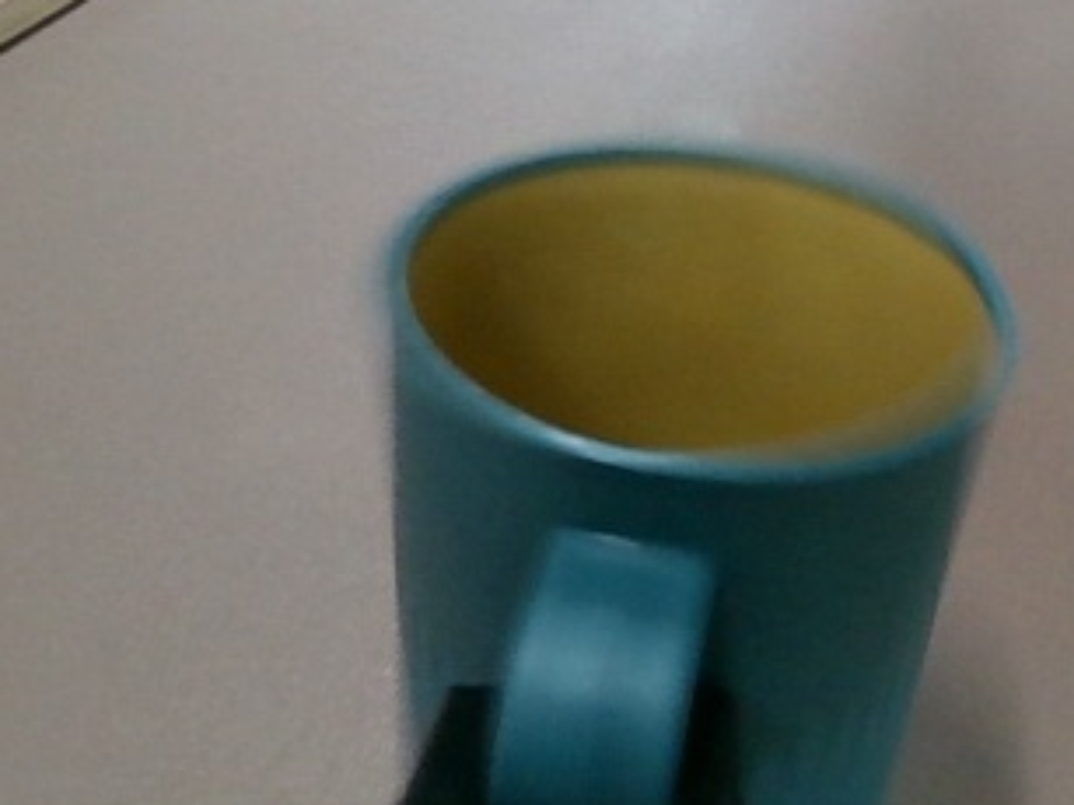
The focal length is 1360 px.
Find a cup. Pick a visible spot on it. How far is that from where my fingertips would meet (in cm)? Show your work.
Where the fingertips would meet: pixel (584, 765), depth ≈ 16.4 cm
Cup: pixel (701, 379), depth ≈ 21.0 cm
Ahead = object depth - fingertip depth = 21.0 - 16.4 = 4.6 cm
Right of the fingertips ≈ 1.5 cm
Down from the fingertips ≈ -4.3 cm
Total distance = √(ahead² + right² + down²) = √(4.6² + 1.5² + (-4.3)²) = 6.5 cm
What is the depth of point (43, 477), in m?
0.26
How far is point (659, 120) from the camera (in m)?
0.45
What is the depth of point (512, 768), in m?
0.13
